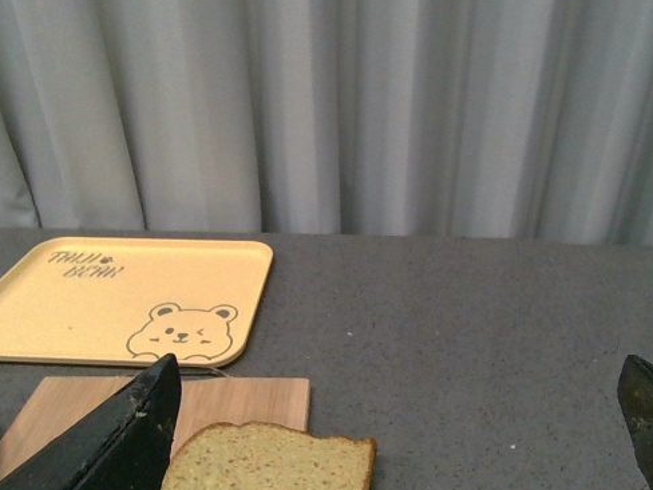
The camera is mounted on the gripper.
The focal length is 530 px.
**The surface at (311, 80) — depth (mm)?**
636mm

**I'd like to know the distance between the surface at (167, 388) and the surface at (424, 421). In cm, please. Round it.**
39cm

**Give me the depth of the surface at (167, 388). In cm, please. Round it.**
9cm

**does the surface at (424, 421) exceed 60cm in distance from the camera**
no

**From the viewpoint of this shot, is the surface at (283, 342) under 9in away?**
no

